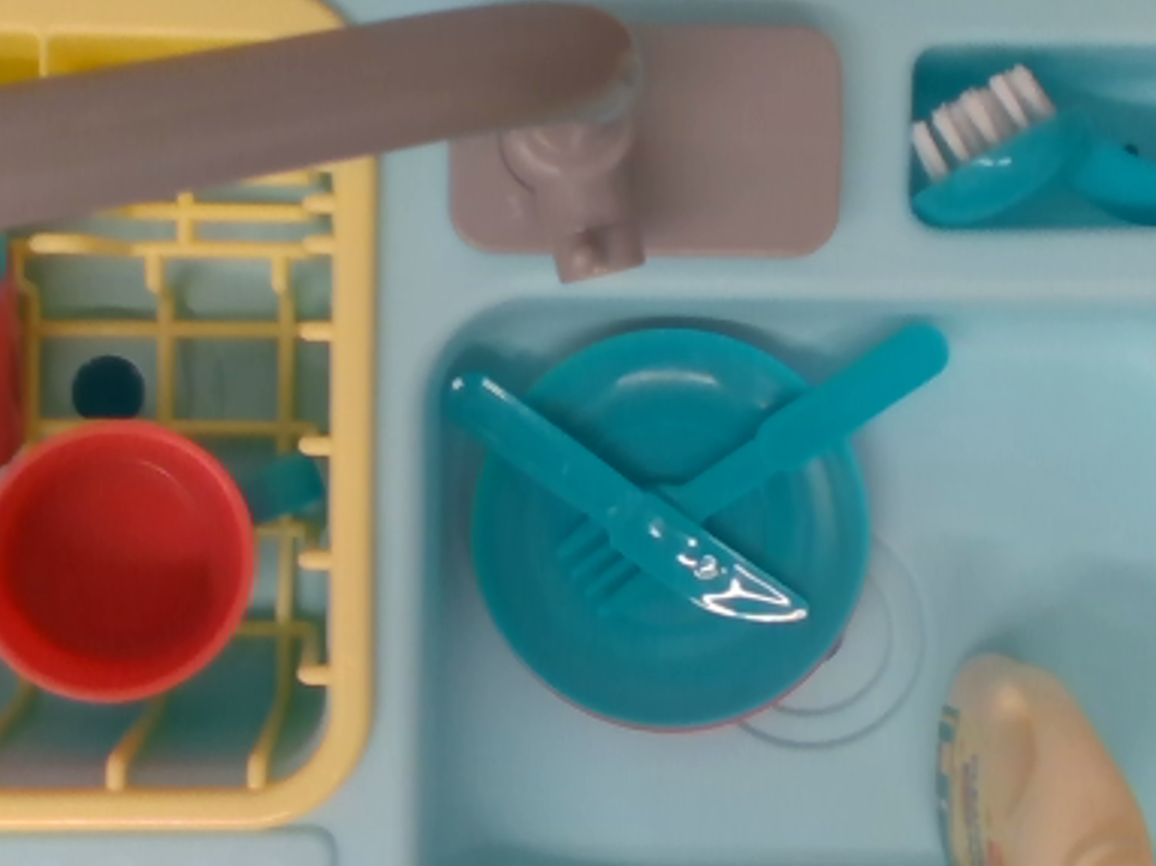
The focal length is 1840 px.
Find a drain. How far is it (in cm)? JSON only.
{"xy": [873, 668], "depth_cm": 46.8}
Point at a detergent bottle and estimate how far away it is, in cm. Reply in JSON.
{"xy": [1045, 834], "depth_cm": 38.5}
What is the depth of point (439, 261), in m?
0.399
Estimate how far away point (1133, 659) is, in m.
0.470
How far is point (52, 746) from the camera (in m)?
0.412
